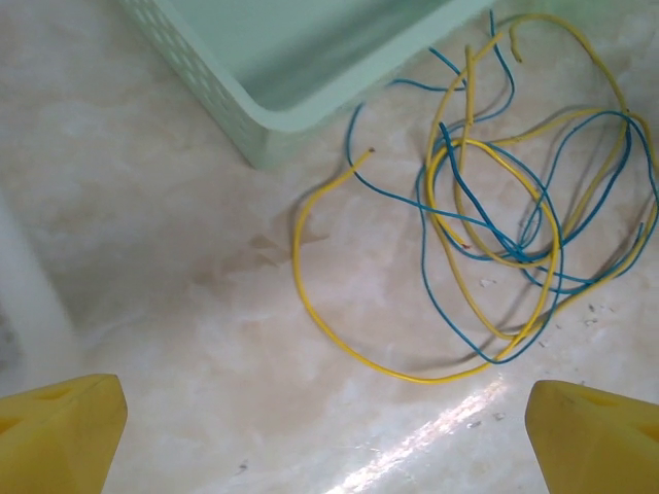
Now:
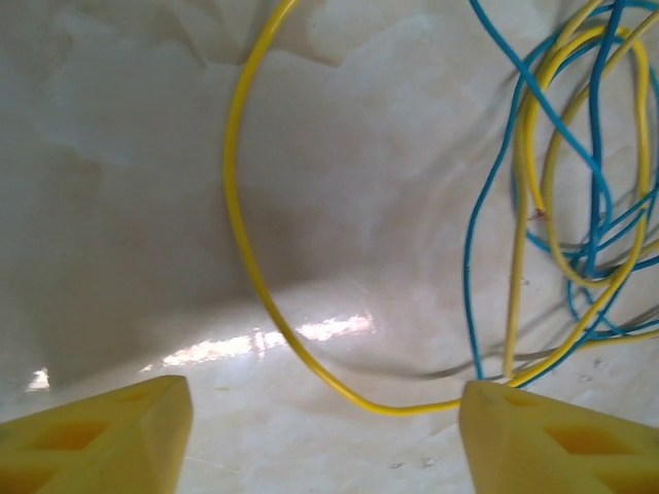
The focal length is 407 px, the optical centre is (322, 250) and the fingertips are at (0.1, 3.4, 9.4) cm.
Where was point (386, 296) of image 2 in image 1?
[409, 325]
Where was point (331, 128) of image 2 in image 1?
[339, 262]
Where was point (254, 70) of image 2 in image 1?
[298, 257]
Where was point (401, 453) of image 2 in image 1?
[476, 413]
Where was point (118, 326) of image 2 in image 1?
[290, 388]
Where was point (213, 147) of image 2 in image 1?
[295, 295]
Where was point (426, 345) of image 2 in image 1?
[449, 342]
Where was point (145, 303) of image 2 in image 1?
[296, 373]
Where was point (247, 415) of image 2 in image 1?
[369, 415]
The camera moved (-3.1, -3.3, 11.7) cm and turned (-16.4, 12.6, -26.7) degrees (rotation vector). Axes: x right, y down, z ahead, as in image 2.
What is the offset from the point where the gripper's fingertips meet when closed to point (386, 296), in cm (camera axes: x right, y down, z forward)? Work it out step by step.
Match in image 1: (409, 325)
Lens distortion: small
With the camera's turn undone = (409, 325) rotated by (16.4, -12.6, 26.7) degrees = (305, 221)
Disparity in x = 305 - 386 = -81 px
Pixels from centre = 305 - 322 = -17 px
Depth = (focal length · move right - pixels from centre · move ahead) / disparity = (407 · (-3.1) - (-17) · 11.7) / (-81) = (-1261.7 - (-198.9)) / (-81) = -1062.8 / (-81) = 13.1 cm
Right of the camera = (x - centre x) · depth / focal length = (386 - 322) · 13.1 / 407 = 2.1 cm
Down from the camera = (y - centre y) · depth / focal length = (296 - 250) · 13.1 / 407 = 1.5 cm
Offset = (right, down, depth) - fingertips = (2.1, 1.5, 13.1) - (0.1, 3.4, 9.4) = (2.0, -1.9, 3.7) cm
Between the fingers? no
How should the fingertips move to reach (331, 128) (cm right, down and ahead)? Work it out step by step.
Match in image 1: (339, 262)
Lens distortion: small
With the camera's turn undone = (339, 262) rotated by (16.4, -12.6, 26.7) degrees = (271, 132)
Disparity in x = 271 - 331 = -60 px
Pixels from centre = 271 - 322 = -51 px
Depth = (focal length · move right - pixels from centre · move ahead) / disparity = (407 · (-3.1) - (-51) · 11.7) / (-60) = (-1261.7 - (-596.7)) / (-60) = -665 / (-60) = 11.1 cm
Right of the camera = (x - centre x) · depth / focal length = (331 - 322) · 11.1 / 407 = 0.2 cm
Down from the camera = (y - centre y) · depth / focal length = (128 - 250) · 11.1 / 407 = -3.3 cm
Offset = (right, down, depth) - fingertips = (0.2, -3.3, 11.1) - (0.1, 3.4, 9.4) = (0.1, -6.7, 1.7) cm
Between the fingers? no
